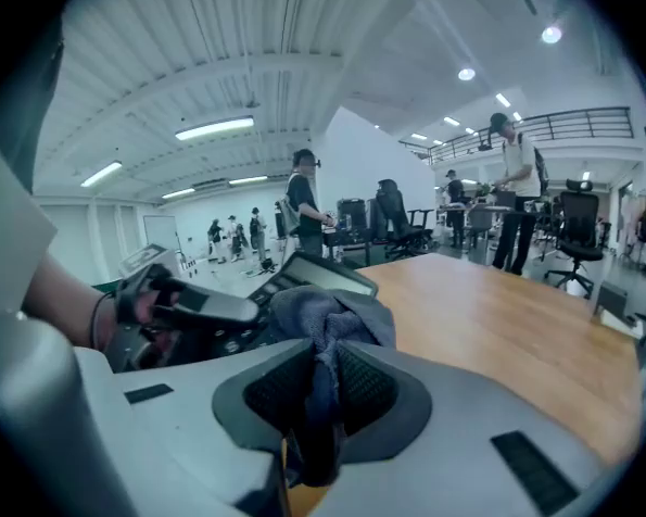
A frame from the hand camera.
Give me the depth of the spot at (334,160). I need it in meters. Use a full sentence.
In camera coordinates, the spot at (334,160) has a depth of 2.947 meters.
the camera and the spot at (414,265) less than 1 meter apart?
yes
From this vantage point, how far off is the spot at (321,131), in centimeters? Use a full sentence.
The depth of the spot at (321,131) is 264.1 centimeters.
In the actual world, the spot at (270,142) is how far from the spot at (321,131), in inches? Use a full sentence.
The spot at (270,142) and the spot at (321,131) are 40.7 inches apart.
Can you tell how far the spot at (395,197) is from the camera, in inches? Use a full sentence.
Measured from the camera, the spot at (395,197) is 68.9 inches away.
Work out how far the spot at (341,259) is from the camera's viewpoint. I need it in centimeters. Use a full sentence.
The distance between the lens and the spot at (341,259) is 212.6 centimeters.
